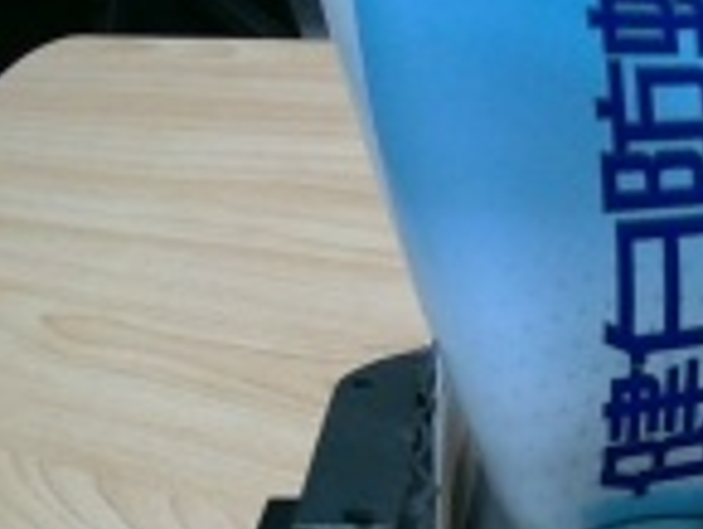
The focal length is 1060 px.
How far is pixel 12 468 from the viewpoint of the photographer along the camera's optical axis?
329 mm

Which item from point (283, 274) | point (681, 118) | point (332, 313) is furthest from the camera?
point (283, 274)

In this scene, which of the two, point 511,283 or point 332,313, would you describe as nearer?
point 511,283

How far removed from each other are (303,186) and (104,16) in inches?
49.96

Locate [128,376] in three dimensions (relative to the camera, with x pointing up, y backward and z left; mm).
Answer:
(-36, -346, 70)

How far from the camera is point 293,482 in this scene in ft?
0.949

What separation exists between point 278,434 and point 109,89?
256 mm

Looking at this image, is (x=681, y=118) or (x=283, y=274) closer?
(x=681, y=118)

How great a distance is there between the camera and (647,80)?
0.221 ft

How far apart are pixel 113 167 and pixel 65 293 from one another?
78mm

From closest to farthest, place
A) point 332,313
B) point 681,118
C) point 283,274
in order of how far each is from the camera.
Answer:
point 681,118
point 332,313
point 283,274

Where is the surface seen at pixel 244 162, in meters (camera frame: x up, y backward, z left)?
(0.039, -0.425, 0.040)

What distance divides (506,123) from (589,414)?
22 millimetres

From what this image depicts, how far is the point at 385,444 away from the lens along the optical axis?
0.278 ft

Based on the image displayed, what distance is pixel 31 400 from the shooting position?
0.352 metres

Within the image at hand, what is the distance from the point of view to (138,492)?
1.001ft

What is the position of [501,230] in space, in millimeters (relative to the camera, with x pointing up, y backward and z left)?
(2, -71, -10)

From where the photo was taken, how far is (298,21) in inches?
72.60

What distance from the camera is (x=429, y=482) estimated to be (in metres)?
0.082

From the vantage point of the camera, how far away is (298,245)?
1.226 feet

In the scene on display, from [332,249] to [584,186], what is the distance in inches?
11.72

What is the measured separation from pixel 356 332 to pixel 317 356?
0.046ft
